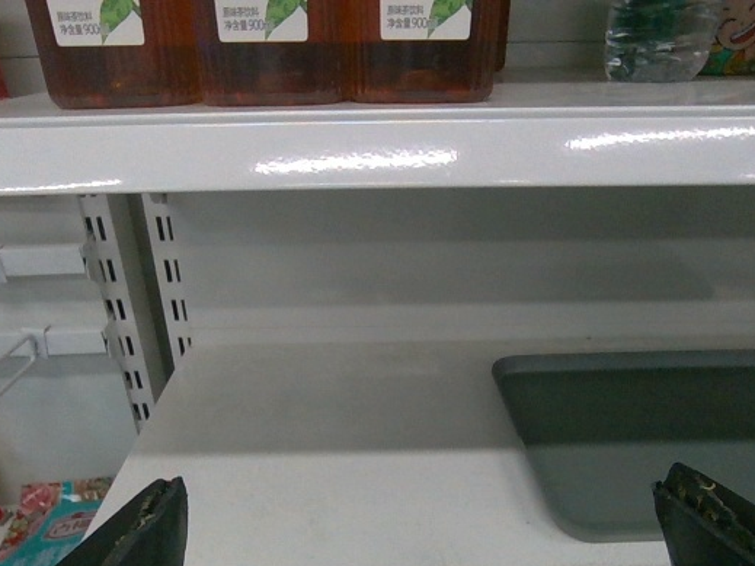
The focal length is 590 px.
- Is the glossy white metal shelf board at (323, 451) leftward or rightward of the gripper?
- Left.
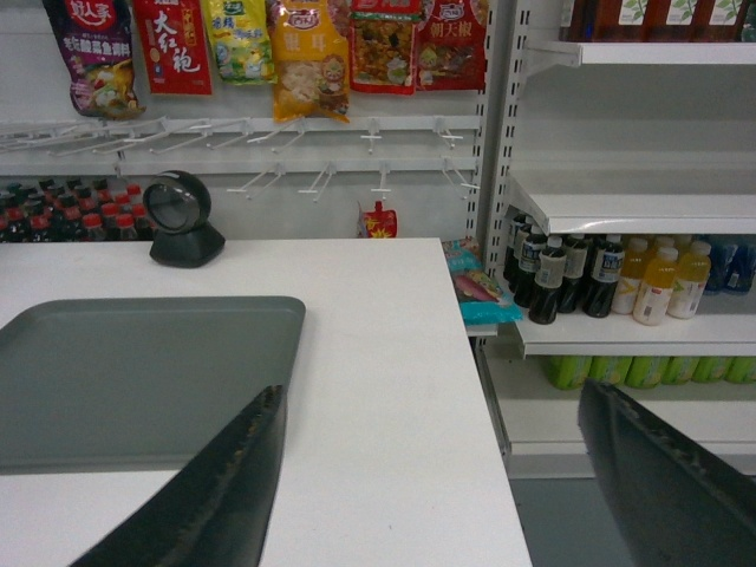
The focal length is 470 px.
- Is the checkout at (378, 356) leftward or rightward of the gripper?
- Left.
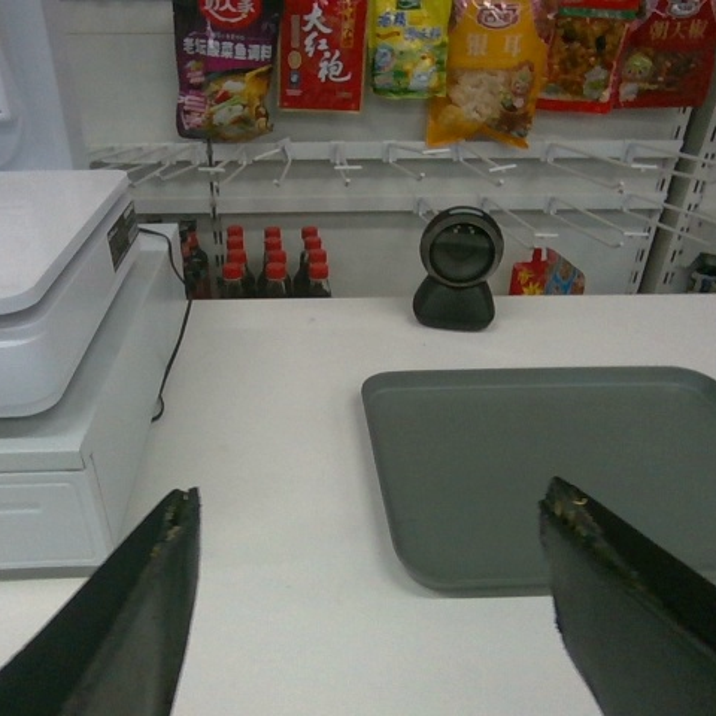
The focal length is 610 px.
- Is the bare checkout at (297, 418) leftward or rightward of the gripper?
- Left.
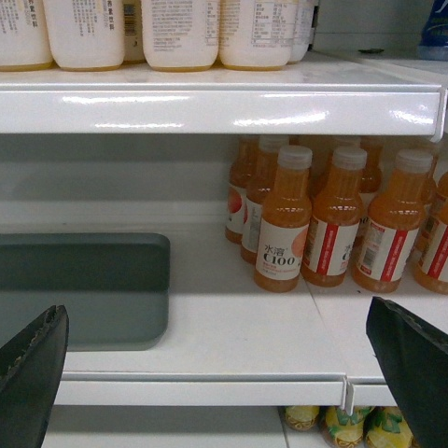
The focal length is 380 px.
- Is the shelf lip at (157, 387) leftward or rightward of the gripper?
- Left.
